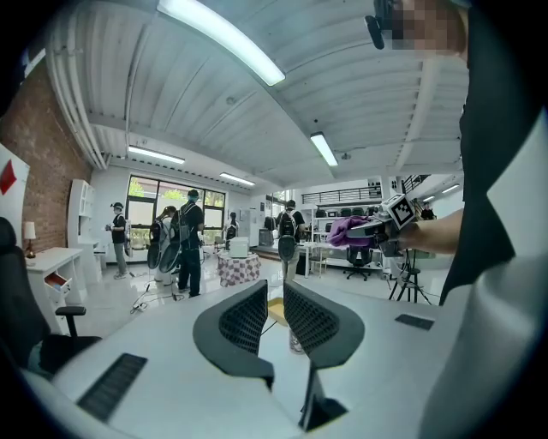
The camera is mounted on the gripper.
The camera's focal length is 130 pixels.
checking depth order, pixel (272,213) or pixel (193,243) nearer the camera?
pixel (193,243)

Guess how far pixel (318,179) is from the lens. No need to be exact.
about 4.4 m

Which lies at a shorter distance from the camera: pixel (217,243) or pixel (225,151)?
pixel (225,151)

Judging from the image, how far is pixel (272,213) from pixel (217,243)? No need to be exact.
about 3.0 m

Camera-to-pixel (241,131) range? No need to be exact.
about 2.2 m

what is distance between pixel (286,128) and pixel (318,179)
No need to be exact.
about 2.7 m

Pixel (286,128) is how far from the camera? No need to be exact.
about 2.1 m

